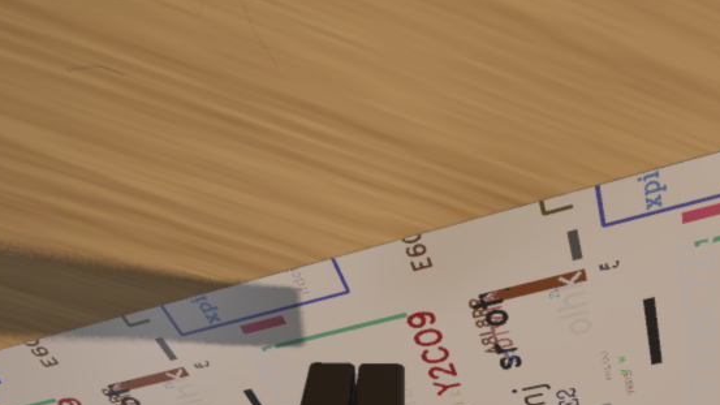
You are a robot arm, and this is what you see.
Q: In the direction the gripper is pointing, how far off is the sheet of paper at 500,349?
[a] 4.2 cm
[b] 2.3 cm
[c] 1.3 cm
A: [b] 2.3 cm
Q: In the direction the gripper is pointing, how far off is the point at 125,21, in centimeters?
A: 2.2 cm
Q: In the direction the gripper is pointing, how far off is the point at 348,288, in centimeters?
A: 2.2 cm
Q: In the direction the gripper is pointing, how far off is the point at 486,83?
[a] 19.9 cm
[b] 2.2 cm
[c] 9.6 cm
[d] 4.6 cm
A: [b] 2.2 cm
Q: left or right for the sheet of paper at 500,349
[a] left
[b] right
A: [b] right
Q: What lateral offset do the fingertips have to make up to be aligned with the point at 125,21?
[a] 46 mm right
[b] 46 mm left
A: [b] 46 mm left
